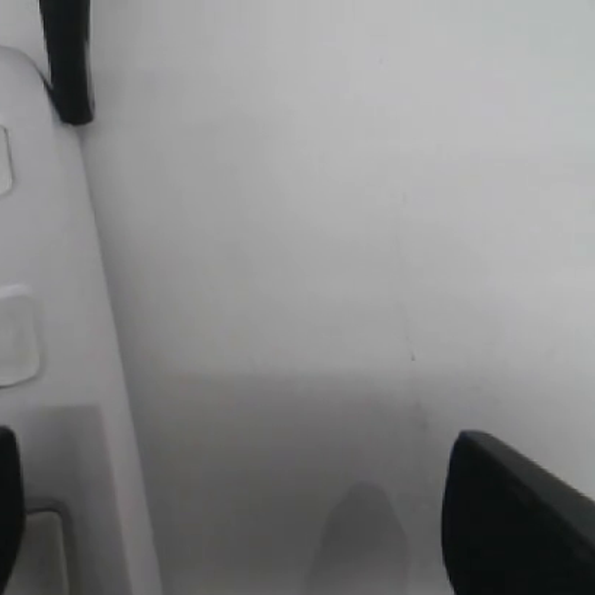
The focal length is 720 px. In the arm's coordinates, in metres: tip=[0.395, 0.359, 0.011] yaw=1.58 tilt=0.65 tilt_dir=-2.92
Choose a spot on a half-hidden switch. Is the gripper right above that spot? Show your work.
Half-hidden switch: at (47, 565)
Where the gripper would land: (249, 517)
Error right in the picture ≈ -0.032 m
Error up in the picture ≈ -0.008 m
Picture right, in the arm's axes = (cos(yaw), sin(yaw)) = (cos(1.58), sin(1.58)) = (-0.009, 1.000)
Picture up, in the arm's axes = (-sin(yaw), cos(yaw)) = (-1.000, -0.009)
Move = error right · picture right + error up · picture up = -0.032 · (-0.009, 1.000) + (-0.008) · (-1.000, -0.009) = (0.008, -0.032) m
New position = tip + move = (0.395, 0.359) + (0.008, -0.032) = (0.403, 0.327) m
Length of the move = √(0.008² + (-0.032)²) = 0.033 m
Lined up (within 0.02 m)? 0.033 ≥ 0.02, so no
